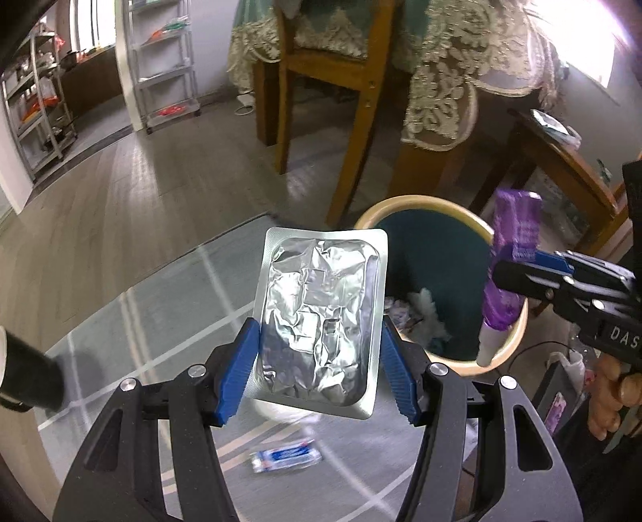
Tell me the distance between the surface at (336, 433) and the wooden chair at (366, 95).
Answer:
499 mm
Tell me the distance between the crumpled silver foil pack at (321, 321) and the trash bin at (421, 201).
Answer:
290 mm
Tell me the distance between the surface at (336, 366) and the grey rug at (141, 317).
Answer:
254 mm
Tell me the distance between the blue-and-white wrapper at (287, 456) and the surface at (246, 266).
Answer:
212 mm
Tell me the distance between the surface at (382, 66) and the surface at (222, 335).
Answer:
455 mm
Tell me the distance between the surface at (411, 385) and the surface at (342, 70).
Answer:
511 mm
Where along the depth axis is the trash bin at (421, 201), counting from the camera?
Answer:
334 mm
How much farther from the camera is the wooden chair at (366, 95) than the grey rug at (141, 317)?
Answer:
133 mm
